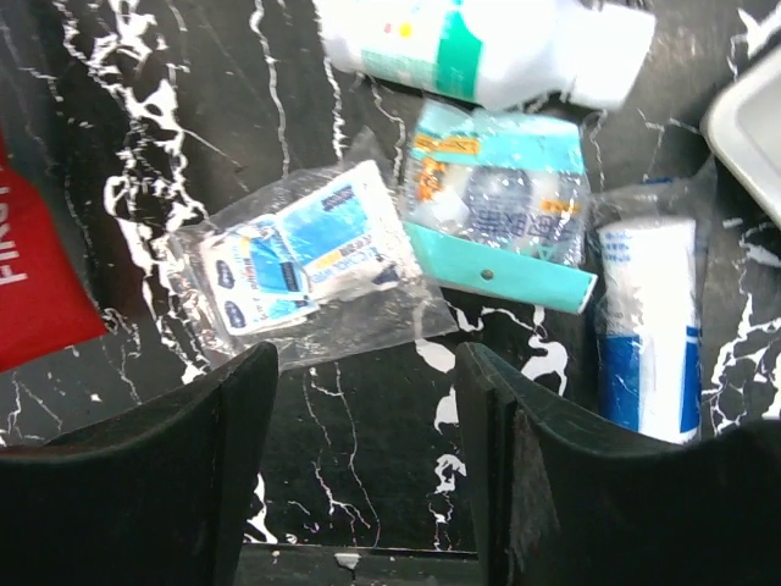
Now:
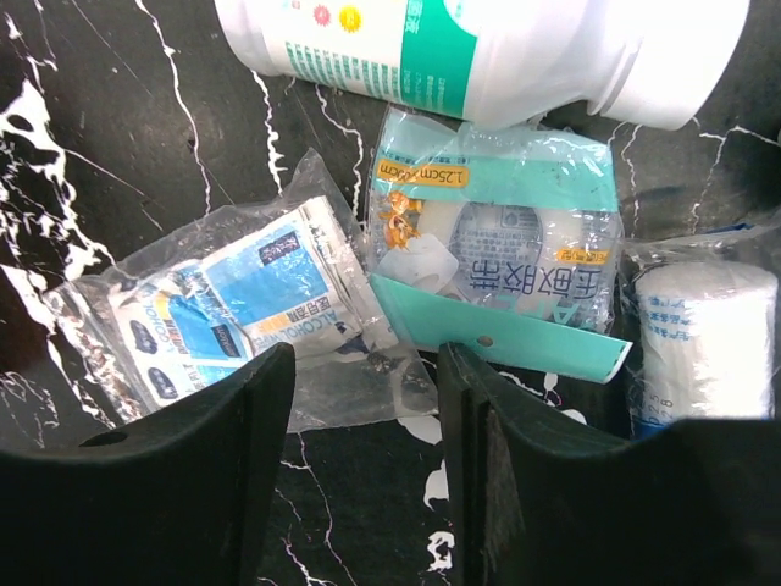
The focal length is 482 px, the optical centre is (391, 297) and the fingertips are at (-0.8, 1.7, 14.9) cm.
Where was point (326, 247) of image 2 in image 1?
[373, 197]
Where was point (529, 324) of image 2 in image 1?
[521, 261]
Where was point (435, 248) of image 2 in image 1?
[453, 199]
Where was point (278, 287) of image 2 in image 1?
[335, 228]
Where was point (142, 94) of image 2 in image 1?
[247, 90]
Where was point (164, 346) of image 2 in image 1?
[240, 281]
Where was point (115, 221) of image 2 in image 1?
[213, 184]
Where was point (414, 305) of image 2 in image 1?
[435, 246]
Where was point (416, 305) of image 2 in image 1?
[437, 246]
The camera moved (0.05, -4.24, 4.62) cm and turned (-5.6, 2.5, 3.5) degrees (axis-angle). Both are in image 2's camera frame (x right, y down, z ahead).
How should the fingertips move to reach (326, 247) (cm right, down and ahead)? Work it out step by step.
Match in image 1: (373, 197)
Lens distortion: small
Without the rotation = (373, 197) rotated by (5.6, -2.5, -3.5) degrees = (343, 148)
Parallax in y = 148 - 247 = -99 px
Pixels from centre = 148 - 297 = -149 px
Depth = (focal length · move down - pixels from centre · move ahead) / parallax = (482 · (-4.24) - (-149) · 4.62) / (-99) = (-2043.68 - (-688.38)) / (-99) = -1355.3 / (-99) = 13.7 cm
Right of the camera = (x - centre x) · depth / focal length = (326 - 391) · 13.7 / 482 = -1.8 cm
Down from the camera = (y - centre y) · depth / focal length = (247 - 297) · 13.7 / 482 = -1.4 cm
From the fingertips = (right, down, depth) - fingertips = (-1.8, -1.4, 13.7) - (-0.8, 1.7, 14.9) = (-1.0, -3.1, -1.2) cm
Between the fingers? no
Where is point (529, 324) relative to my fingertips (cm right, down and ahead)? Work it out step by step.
Match in image 1: (521, 261)
Lens distortion: small
Without the rotation = (521, 261) rotated by (5.6, -2.5, -3.5) degrees = (496, 206)
Parallax in y = 206 - 324 = -118 px
Pixels from centre = 206 - 297 = -91 px
Depth = (focal length · move down - pixels from centre · move ahead) / parallax = (482 · (-4.24) - (-91) · 4.62) / (-118) = (-2043.68 - (-420.42)) / (-118) = -1623.26 / (-118) = 13.8 cm
Right of the camera = (x - centre x) · depth / focal length = (529 - 391) · 13.8 / 482 = 4.0 cm
Down from the camera = (y - centre y) · depth / focal length = (324 - 297) · 13.8 / 482 = 0.8 cm
From the fingertips = (right, down, depth) - fingertips = (4.0, 0.8, 13.8) - (-0.8, 1.7, 14.9) = (4.8, -0.9, -1.1) cm
Between the fingers? maybe
